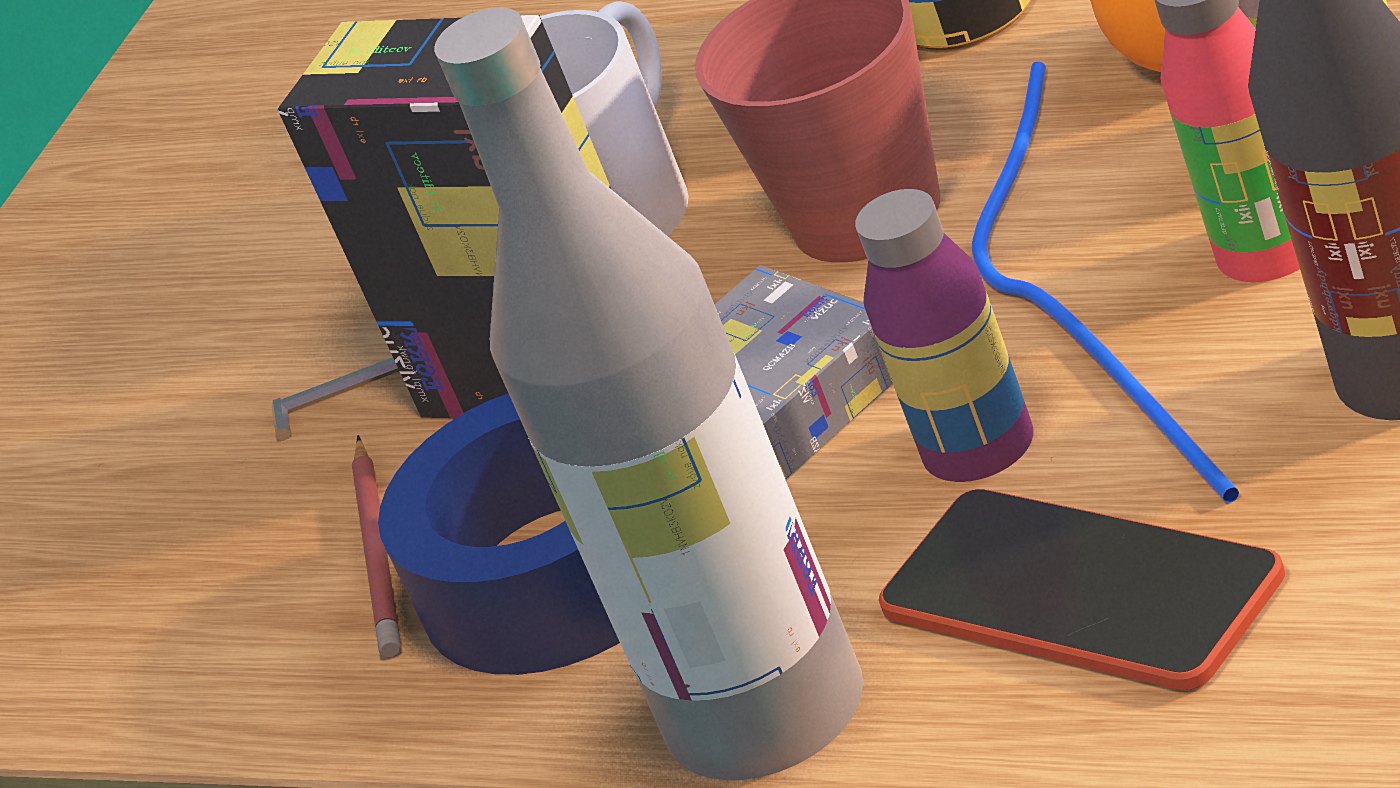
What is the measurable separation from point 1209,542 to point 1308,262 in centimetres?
10.7

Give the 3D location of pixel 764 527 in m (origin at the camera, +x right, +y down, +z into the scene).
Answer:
(0.022, 0.046, 1.373)

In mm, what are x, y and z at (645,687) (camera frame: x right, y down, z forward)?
(-19, 104, 1419)

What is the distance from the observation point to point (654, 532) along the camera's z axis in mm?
1354

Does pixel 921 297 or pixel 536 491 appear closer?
pixel 921 297

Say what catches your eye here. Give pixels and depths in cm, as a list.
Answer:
- cup (827, 128): 159.6 cm

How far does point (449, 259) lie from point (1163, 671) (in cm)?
36.2

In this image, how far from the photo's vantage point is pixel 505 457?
156.3 centimetres

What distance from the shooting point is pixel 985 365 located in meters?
1.49

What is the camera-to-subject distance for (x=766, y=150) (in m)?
1.61

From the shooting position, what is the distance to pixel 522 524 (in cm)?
158.1

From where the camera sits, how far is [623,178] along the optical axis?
1.68 meters

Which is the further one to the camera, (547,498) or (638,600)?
(547,498)

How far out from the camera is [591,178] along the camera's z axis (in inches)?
51.70

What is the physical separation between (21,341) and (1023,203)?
1.555 feet

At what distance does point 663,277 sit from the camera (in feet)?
4.33

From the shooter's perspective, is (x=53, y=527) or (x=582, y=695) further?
(x=53, y=527)

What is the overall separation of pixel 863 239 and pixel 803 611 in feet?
0.49
